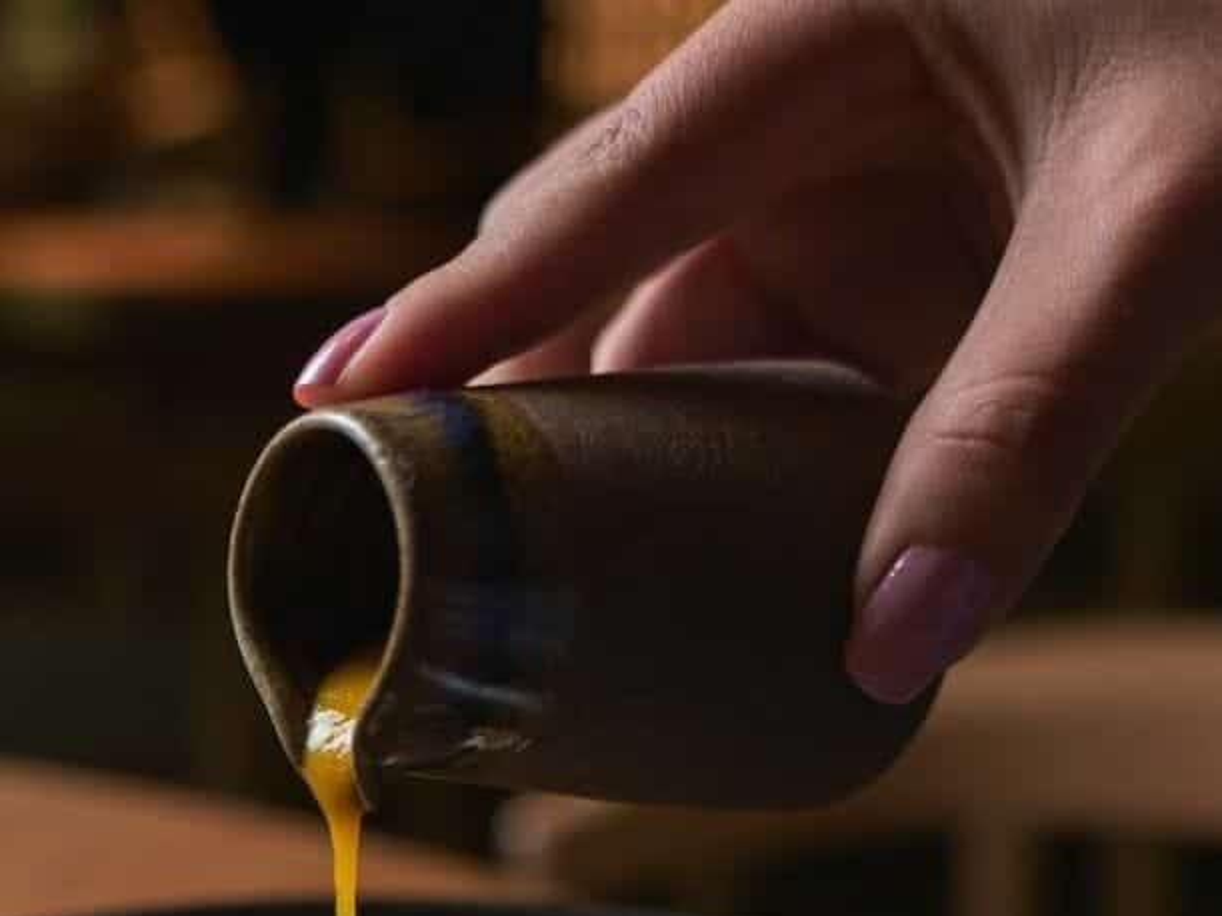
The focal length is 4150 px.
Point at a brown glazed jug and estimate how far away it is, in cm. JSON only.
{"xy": [583, 581], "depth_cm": 46.8}
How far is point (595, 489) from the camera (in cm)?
46.8
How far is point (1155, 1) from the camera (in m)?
0.477
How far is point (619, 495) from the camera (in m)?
0.470
